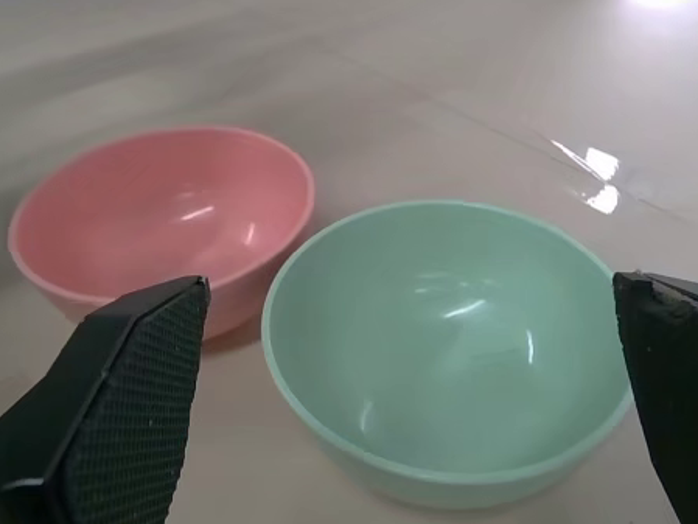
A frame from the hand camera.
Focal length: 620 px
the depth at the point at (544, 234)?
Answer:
23.8 centimetres
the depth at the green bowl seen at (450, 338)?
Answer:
26.6 centimetres
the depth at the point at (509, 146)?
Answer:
39.0 centimetres
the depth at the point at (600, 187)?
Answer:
35.5 centimetres
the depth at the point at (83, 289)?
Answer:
27.1 centimetres
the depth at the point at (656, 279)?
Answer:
9.3 centimetres
